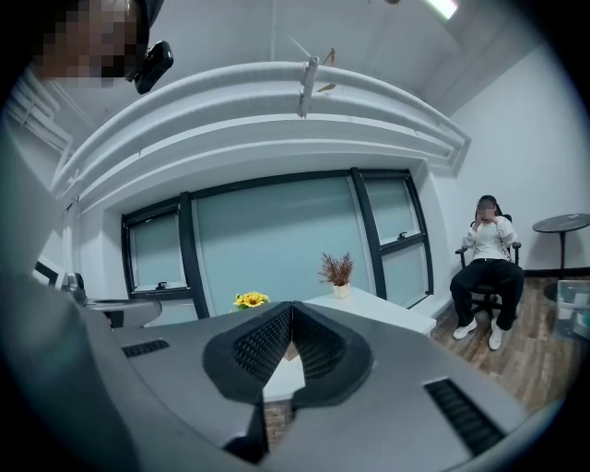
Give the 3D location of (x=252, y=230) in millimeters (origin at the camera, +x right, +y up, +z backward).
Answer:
(-368, 41, -1187)

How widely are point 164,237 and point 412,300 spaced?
286.8 centimetres

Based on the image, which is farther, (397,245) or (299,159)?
(397,245)

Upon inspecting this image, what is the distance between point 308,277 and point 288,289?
0.684 ft

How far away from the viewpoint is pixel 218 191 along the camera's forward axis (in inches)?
44.31

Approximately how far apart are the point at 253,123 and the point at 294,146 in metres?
0.34

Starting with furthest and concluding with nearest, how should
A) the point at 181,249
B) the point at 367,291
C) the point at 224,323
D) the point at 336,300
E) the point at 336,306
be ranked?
the point at 367,291, the point at 181,249, the point at 336,300, the point at 336,306, the point at 224,323

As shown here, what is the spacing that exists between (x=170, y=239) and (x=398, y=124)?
238.7 centimetres

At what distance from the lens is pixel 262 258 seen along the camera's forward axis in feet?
3.85

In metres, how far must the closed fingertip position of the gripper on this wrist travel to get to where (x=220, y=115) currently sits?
1.05

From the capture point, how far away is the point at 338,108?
760mm

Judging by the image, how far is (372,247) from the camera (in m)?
1.24

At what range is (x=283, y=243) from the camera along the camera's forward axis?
121.2cm

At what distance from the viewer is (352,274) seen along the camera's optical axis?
1.27 m

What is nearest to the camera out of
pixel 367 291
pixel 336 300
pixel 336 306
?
pixel 336 306

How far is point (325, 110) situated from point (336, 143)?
29.3 cm

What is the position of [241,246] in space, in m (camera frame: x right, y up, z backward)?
(-0.460, -0.103, -1.159)

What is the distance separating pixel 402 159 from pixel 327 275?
1.48m

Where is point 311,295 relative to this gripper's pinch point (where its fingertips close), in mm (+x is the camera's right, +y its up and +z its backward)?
(159, -497, -1089)

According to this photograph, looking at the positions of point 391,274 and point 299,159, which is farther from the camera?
point 391,274

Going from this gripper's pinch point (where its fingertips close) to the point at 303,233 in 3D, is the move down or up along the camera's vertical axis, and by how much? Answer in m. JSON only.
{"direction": "up", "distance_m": 0.062}

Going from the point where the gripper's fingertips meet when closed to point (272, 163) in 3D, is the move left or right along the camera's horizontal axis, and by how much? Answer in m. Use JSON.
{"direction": "left", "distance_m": 0.163}

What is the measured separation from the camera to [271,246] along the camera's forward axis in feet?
3.92

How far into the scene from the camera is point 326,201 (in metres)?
1.31

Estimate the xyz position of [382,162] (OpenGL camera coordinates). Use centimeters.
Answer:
(92.1, 75.6, -122.6)

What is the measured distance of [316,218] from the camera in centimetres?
127.9
